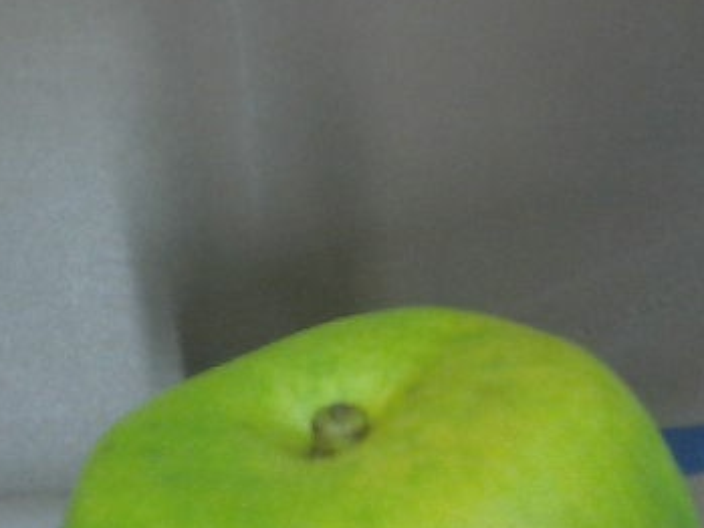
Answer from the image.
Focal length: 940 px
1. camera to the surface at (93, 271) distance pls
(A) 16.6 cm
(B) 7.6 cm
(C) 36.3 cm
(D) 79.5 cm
(A) 16.6 cm
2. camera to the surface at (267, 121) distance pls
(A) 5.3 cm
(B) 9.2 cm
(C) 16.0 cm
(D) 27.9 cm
(C) 16.0 cm
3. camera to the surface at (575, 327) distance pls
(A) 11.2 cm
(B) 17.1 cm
(B) 17.1 cm
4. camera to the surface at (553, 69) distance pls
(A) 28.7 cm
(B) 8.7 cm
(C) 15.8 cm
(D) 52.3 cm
(C) 15.8 cm
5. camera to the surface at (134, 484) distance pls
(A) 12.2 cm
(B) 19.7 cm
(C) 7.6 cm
(A) 12.2 cm
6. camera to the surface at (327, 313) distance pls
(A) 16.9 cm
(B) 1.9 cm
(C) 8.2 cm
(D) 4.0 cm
(A) 16.9 cm
